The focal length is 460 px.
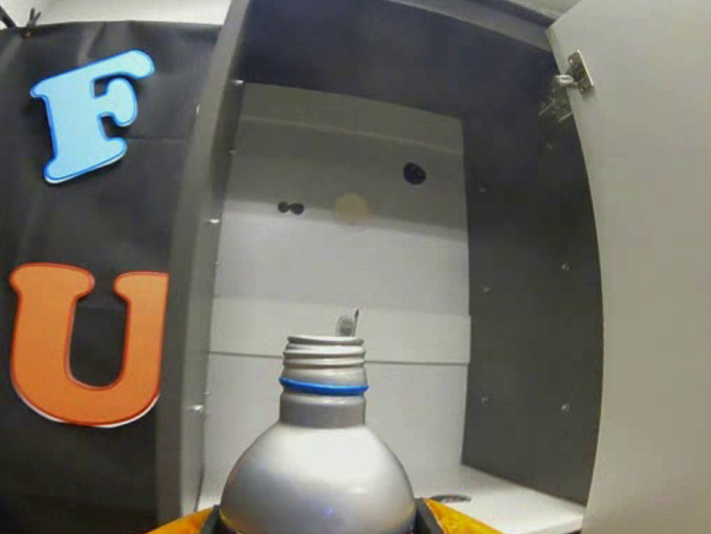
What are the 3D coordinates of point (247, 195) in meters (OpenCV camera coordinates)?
(-0.134, -0.104, 0.547)

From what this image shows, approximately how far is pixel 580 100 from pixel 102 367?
749 millimetres

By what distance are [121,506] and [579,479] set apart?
2.104 ft

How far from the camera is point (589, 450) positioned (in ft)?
1.085

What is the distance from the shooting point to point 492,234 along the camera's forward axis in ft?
1.836

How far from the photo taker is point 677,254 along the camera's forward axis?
0.282 metres

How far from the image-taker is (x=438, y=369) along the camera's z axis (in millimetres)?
556

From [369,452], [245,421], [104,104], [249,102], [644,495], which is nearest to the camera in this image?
[369,452]

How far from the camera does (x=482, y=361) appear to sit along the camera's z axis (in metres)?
0.538

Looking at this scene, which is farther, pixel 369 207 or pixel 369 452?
pixel 369 207

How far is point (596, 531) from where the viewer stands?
0.932ft

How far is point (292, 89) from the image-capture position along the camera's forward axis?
1.987ft

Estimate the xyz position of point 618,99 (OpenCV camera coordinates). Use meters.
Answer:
(0.247, -0.184, 0.344)

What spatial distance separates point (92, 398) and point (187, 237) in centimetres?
50.4

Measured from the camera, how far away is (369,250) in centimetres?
57.3

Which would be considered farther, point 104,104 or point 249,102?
point 104,104

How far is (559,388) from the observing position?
1.290 ft

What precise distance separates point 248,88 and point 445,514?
0.630 m

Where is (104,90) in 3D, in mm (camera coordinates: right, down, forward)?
(-486, -412, 733)

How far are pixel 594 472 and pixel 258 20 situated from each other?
61.9 centimetres

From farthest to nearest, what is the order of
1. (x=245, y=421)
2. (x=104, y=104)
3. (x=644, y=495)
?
(x=104, y=104)
(x=245, y=421)
(x=644, y=495)

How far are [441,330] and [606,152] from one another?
32.4 centimetres

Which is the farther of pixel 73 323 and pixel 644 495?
pixel 73 323
